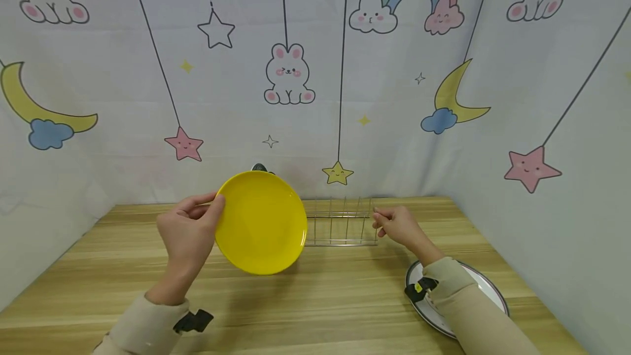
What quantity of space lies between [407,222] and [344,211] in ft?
0.669

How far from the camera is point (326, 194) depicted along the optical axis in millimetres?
745

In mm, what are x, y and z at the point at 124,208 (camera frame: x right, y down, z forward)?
(-550, 98, 679)

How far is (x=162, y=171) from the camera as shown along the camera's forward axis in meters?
0.645

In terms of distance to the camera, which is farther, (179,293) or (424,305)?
(424,305)

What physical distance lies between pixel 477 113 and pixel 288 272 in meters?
0.629

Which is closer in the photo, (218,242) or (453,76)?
(218,242)

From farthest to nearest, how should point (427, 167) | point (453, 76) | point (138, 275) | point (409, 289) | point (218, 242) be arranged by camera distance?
1. point (427, 167)
2. point (453, 76)
3. point (138, 275)
4. point (409, 289)
5. point (218, 242)

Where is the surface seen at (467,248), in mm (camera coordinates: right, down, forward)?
(351, 189, 572)

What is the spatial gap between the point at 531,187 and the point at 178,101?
2.602 ft

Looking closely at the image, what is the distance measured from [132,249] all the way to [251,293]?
12.45 inches

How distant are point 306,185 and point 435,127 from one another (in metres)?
0.397

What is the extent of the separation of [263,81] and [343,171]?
32.9cm

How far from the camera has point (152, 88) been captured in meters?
0.551

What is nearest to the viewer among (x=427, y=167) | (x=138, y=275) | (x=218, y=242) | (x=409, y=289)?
(x=218, y=242)

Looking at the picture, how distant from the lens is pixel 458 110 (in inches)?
24.41

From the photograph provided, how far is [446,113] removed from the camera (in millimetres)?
620

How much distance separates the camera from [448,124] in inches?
25.12

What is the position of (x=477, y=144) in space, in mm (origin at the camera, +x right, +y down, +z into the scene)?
(413, -96, 633)

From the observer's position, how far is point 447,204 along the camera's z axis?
696mm

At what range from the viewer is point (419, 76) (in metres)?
0.557

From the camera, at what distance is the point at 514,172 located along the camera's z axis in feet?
1.699
